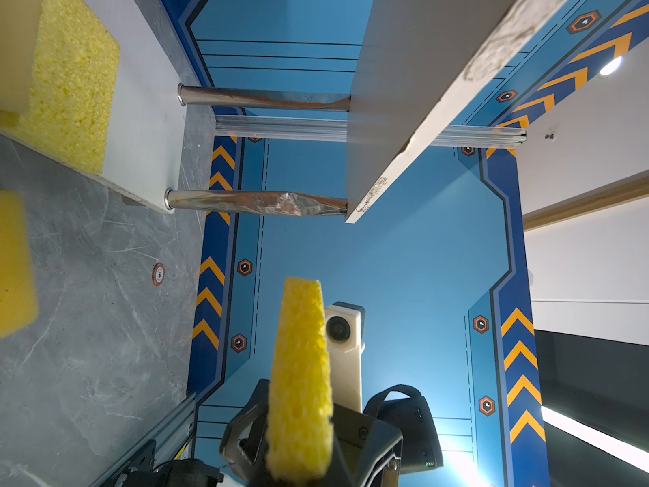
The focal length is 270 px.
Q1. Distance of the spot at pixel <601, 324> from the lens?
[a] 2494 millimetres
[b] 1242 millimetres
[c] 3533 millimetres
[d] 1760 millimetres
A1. [d] 1760 millimetres

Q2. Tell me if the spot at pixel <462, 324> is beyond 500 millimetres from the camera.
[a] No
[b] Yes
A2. [b] Yes

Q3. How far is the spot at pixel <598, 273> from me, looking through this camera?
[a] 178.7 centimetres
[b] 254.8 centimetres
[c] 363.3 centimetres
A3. [a] 178.7 centimetres

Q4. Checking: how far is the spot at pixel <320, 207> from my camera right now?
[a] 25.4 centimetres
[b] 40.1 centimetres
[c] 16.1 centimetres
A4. [b] 40.1 centimetres

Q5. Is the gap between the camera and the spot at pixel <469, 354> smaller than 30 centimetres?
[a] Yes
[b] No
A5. [b] No

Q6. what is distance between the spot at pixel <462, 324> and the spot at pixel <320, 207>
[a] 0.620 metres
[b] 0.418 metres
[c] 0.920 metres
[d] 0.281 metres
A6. [a] 0.620 metres

